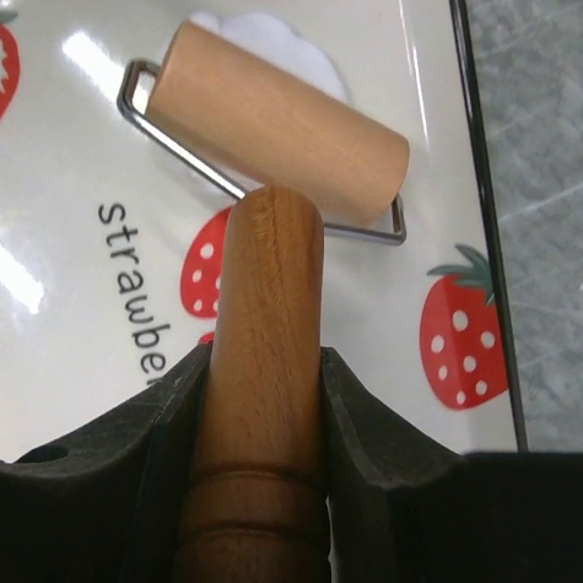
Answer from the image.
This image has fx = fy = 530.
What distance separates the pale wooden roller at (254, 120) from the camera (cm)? 19 cm.
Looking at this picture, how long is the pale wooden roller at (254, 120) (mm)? About 94 mm.
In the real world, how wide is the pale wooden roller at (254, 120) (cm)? Best guess: 4 cm.
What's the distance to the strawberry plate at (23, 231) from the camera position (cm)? 22 cm.
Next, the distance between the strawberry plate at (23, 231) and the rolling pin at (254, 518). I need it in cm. Close to 18 cm.
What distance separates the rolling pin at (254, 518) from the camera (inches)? It's about 4 in away.
